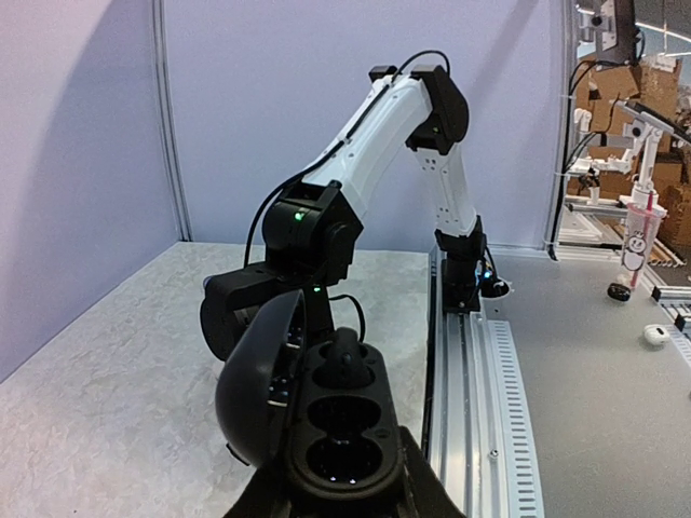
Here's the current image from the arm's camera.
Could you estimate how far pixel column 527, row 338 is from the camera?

~0.541 metres.

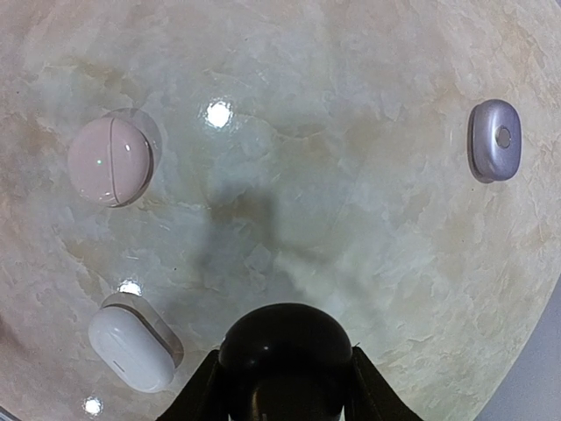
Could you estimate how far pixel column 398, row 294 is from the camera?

~0.203 metres.

